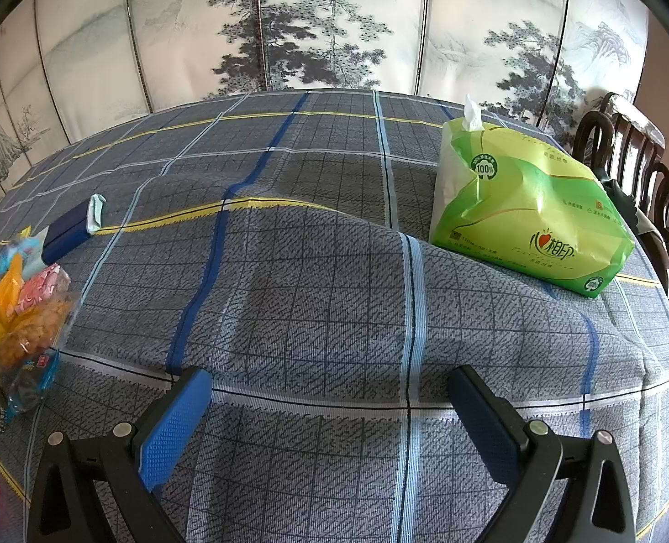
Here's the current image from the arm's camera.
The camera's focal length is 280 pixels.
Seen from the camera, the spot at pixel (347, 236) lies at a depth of 149 mm.
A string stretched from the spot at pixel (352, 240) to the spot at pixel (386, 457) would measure 105 mm.
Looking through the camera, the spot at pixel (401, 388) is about 109 mm away.
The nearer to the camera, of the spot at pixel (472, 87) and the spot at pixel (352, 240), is the spot at pixel (352, 240).
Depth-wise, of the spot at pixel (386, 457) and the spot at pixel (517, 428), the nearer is the spot at pixel (517, 428).
